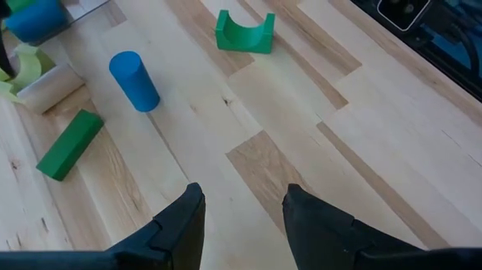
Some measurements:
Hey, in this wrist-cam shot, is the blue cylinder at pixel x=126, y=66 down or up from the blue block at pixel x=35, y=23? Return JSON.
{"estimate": "down"}
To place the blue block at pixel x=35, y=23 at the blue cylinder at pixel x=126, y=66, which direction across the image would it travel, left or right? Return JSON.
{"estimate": "right"}
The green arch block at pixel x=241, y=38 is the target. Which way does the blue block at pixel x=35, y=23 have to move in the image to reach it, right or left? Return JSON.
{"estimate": "right"}
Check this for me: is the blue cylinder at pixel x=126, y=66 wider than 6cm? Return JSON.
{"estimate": false}
